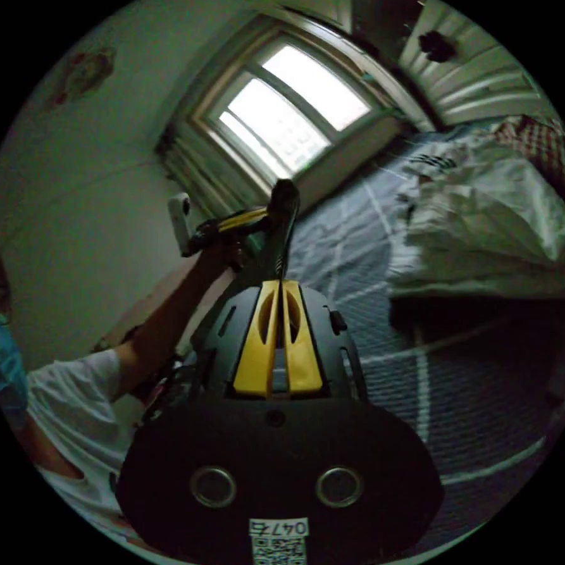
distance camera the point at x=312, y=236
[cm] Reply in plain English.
The point at x=312, y=236 appears at a camera distance of 146.9 centimetres.

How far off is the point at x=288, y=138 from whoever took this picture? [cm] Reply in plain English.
The point at x=288, y=138 lies at roughly 238.2 centimetres from the camera.

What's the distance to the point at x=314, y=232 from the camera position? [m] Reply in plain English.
The point at x=314, y=232 has a depth from the camera of 1.541 metres.

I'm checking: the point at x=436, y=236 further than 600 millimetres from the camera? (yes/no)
No.

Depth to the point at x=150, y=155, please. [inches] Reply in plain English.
From the viewpoint of this photo, the point at x=150, y=155 is 98.1 inches away.

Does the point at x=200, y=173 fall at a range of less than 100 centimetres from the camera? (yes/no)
No.

